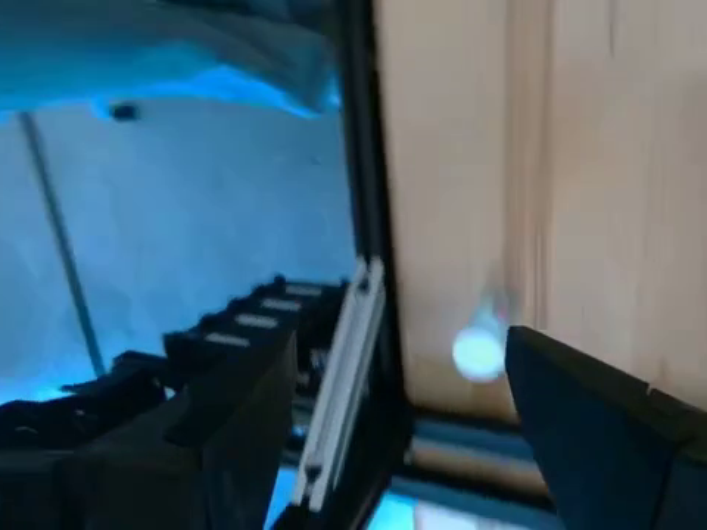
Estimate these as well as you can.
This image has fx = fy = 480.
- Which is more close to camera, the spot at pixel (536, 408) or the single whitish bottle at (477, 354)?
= spot at pixel (536, 408)
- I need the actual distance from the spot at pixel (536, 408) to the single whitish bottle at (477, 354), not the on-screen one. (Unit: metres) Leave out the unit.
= 0.162
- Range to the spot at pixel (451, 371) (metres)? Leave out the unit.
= 0.339
